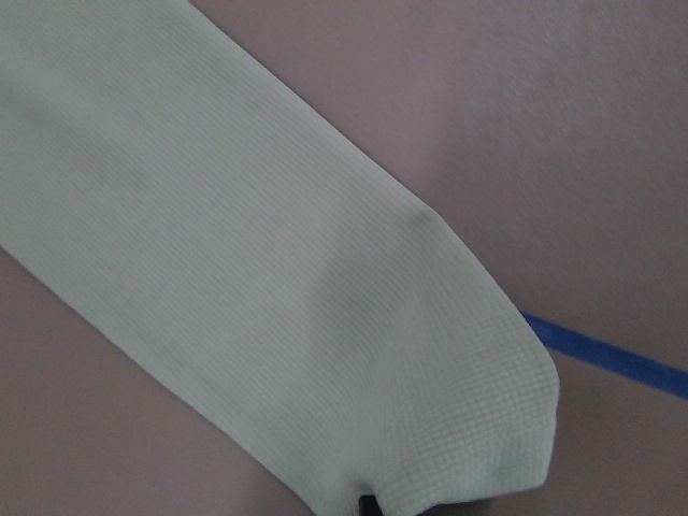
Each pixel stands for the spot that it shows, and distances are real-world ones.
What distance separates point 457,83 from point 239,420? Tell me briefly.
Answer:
About 175 millimeters, straight-line.
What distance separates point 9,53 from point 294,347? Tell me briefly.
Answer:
About 208 millimeters, straight-line.
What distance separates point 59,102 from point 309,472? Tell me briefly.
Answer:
About 211 millimeters, straight-line.
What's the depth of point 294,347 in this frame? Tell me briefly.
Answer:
It's roughly 216 millimeters from the lens.
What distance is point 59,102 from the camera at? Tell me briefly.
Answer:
It's about 244 millimeters away.
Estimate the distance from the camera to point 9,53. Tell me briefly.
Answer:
Close to 250 millimeters.
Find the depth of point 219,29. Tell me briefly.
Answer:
Close to 233 millimeters.
